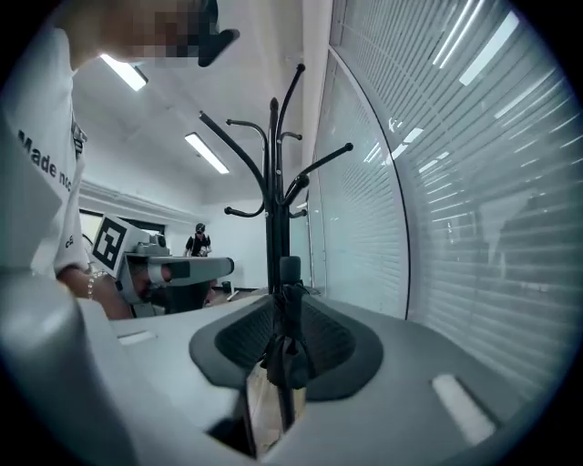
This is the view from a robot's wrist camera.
depth of point <251, 268> (metres): 3.9
measured depth of point <226, 181> (metres): 3.9
direct distance point <226, 181>–point <413, 197> (metres): 4.6
point <236, 193> observed depth (metres): 3.9
measured depth of point <255, 190> (metres): 4.0
camera-nearest of point <413, 197> and point <199, 260>: point <199, 260>
camera range to point <219, 195> (metres): 3.9
point <199, 260> distance from point <255, 190> (metres): 4.2
